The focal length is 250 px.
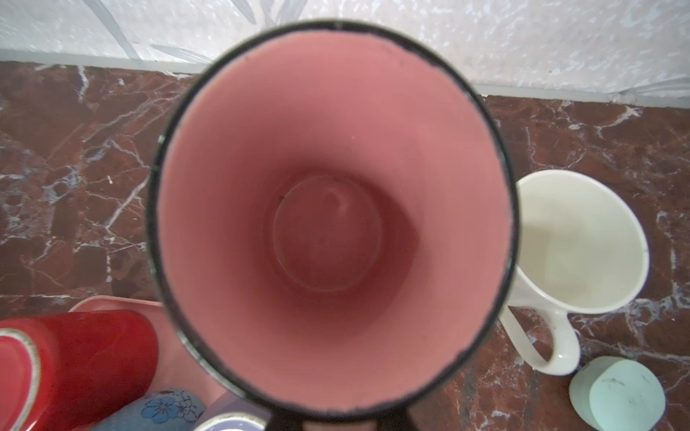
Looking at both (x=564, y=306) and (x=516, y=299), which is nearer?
(x=564, y=306)

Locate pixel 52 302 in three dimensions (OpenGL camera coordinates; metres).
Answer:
(-0.303, -0.084, -0.243)

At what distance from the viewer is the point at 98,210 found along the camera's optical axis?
0.896ft

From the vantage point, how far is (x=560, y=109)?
301 mm

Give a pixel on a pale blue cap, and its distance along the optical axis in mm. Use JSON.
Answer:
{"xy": [617, 397], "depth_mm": 193}

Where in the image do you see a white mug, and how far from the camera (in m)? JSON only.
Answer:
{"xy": [579, 241], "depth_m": 0.183}

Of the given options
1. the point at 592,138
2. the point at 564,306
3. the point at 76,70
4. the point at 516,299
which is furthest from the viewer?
the point at 76,70

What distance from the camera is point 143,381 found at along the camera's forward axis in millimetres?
212

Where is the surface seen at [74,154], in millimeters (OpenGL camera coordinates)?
(-339, 71, -297)

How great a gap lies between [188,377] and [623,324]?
0.399 m

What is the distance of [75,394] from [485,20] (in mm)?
467

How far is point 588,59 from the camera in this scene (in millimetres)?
298

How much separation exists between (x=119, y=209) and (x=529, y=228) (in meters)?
0.419

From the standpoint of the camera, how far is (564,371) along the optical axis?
0.146m

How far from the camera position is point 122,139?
0.302m

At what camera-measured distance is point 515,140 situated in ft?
0.953

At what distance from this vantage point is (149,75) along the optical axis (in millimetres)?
333

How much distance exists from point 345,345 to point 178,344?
23.4 cm

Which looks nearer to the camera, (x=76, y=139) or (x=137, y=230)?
(x=137, y=230)
